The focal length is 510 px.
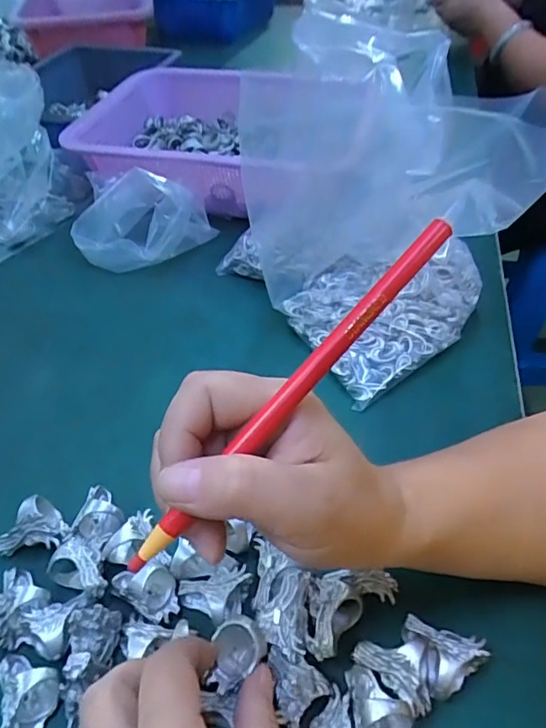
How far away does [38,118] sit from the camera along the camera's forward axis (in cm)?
54.3

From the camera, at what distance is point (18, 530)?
299 mm

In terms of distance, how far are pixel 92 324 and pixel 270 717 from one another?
0.342 meters

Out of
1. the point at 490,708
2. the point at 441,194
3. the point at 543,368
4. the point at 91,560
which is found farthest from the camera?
the point at 543,368

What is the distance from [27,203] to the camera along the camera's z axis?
54.5 cm

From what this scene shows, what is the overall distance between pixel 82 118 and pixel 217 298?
16.26 inches

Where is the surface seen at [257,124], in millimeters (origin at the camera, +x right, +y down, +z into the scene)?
(-20, -309, 657)

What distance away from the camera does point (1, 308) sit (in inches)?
18.78

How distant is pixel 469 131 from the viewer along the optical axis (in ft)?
0.938

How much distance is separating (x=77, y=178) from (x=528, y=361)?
91.3cm

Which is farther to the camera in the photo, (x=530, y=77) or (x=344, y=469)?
(x=530, y=77)

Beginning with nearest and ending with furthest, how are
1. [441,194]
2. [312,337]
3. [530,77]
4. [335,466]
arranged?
[335,466] < [441,194] < [312,337] < [530,77]

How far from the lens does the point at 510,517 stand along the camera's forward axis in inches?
9.29

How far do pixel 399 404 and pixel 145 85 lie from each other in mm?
577

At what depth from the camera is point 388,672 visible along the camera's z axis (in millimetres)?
245

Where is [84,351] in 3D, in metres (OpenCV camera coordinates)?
(-0.161, -0.010, 0.434)

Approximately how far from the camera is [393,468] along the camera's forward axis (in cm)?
23.8

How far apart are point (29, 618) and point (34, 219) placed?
41.0 centimetres

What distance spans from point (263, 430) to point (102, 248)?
35.3 cm

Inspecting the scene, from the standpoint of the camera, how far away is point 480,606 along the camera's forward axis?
0.274 m

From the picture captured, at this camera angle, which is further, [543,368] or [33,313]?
[543,368]

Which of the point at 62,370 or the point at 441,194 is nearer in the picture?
the point at 441,194

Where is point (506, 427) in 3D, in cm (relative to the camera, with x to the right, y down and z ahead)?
(13.7, 3.7, 29.6)
